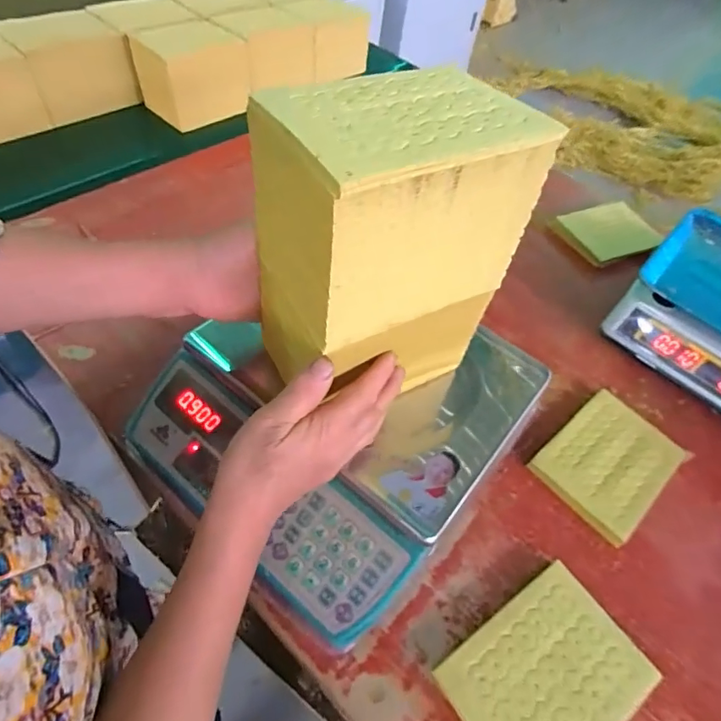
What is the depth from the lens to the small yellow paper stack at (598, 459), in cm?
54.3
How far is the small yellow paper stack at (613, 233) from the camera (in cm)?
80.2
